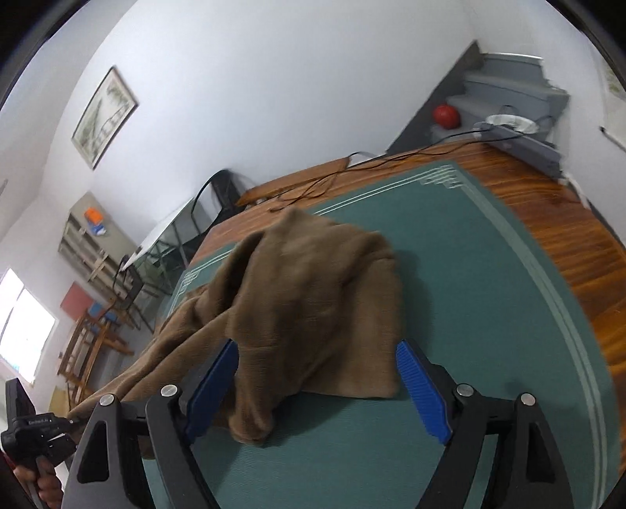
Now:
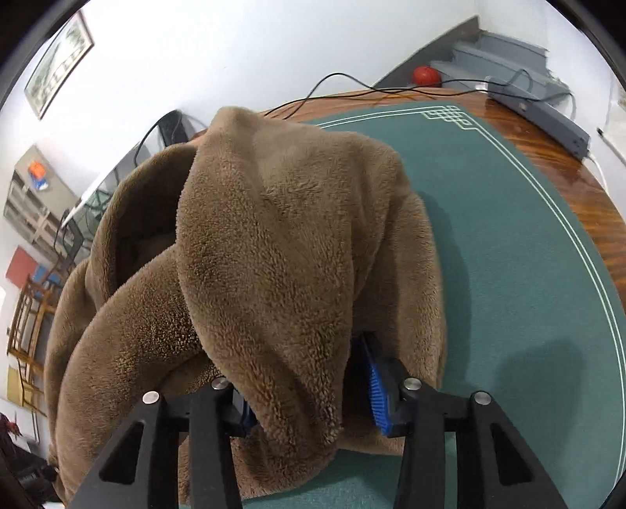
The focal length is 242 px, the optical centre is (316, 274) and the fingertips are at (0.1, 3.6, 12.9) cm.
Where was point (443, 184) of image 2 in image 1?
[427, 239]
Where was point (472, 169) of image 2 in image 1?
[449, 225]
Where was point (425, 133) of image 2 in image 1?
[420, 197]
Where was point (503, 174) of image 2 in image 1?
[473, 224]
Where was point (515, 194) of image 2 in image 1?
[479, 239]
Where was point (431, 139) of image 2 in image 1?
[425, 201]
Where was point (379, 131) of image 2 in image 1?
[388, 201]
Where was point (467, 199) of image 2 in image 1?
[440, 251]
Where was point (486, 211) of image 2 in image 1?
[453, 257]
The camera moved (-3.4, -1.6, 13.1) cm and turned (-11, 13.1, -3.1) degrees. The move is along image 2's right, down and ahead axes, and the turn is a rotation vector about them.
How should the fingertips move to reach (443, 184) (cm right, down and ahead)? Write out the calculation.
In image 1: (427, 239)
Lens distortion: too large to triangulate
Estimated depth ≈ 18.5 cm
Right of the camera ≈ 11.4 cm
Down from the camera ≈ -8.1 cm
Offset = (right, down, depth) - fingertips = (11.4, -8.1, 18.5) - (0.1, 3.6, 12.9) = (11.3, -11.7, 5.6) cm
Would the fingertips close on that exact spot? no
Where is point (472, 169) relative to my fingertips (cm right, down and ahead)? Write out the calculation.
In image 1: (449, 225)
Lens distortion: too large to triangulate
Estimated depth ≈ 18.7 cm
Right of the camera ≈ 15.5 cm
Down from the camera ≈ -10.5 cm
Offset = (right, down, depth) - fingertips = (15.5, -10.5, 18.7) - (0.1, 3.6, 12.9) = (15.4, -14.1, 5.8) cm
Would the fingertips close on that exact spot? no
